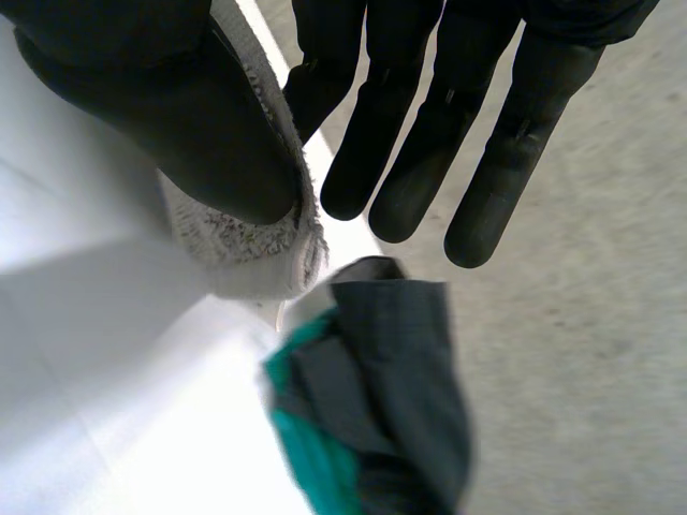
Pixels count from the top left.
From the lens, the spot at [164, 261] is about 12.2 in away.
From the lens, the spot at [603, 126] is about 22.1 in away.
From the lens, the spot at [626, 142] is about 22.0 in away.
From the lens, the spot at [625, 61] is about 21.1 in away.
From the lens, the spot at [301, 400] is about 12.1 in away.
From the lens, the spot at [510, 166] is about 4.6 in away.
